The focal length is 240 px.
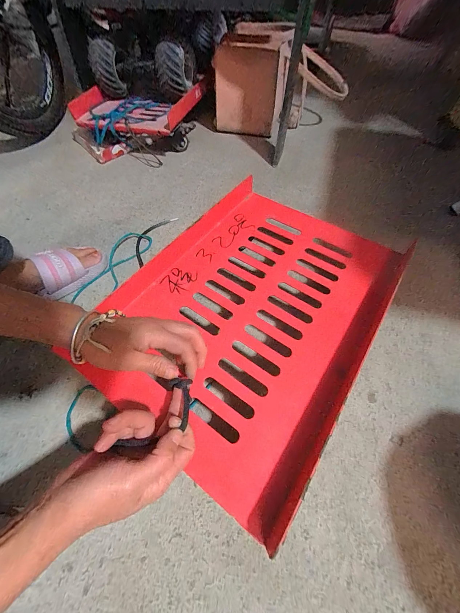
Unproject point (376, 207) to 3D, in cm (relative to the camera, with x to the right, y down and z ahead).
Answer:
(35.8, -24.3, 59.6)

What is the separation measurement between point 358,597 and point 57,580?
329 millimetres

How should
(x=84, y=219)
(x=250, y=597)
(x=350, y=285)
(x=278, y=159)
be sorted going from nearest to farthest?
(x=250, y=597) < (x=350, y=285) < (x=84, y=219) < (x=278, y=159)

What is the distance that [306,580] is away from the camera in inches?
10.46

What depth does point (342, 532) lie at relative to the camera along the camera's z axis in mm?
285

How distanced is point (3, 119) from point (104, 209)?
1.331ft

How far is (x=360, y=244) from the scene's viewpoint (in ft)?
1.362

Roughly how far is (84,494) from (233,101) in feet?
3.005

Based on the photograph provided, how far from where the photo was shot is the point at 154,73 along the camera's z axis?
66.9cm

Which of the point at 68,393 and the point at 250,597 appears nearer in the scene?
the point at 250,597

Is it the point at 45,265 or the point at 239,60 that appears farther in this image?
the point at 239,60

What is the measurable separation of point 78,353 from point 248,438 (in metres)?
0.199

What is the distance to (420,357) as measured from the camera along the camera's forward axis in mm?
390

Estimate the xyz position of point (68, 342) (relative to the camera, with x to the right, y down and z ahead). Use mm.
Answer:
(-159, 36, 240)

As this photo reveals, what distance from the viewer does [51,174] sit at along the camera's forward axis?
27.28 inches

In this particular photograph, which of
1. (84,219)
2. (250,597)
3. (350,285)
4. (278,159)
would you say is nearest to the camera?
(250,597)

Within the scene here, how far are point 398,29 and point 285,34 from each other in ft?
3.470

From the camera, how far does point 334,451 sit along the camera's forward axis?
12.85 inches

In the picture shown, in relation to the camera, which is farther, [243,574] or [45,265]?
[45,265]

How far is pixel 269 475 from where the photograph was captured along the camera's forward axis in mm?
245

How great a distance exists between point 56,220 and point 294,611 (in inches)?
31.33

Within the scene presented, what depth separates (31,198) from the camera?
0.642m

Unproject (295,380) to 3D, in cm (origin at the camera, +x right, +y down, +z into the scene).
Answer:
(8.0, 9.0, 29.6)
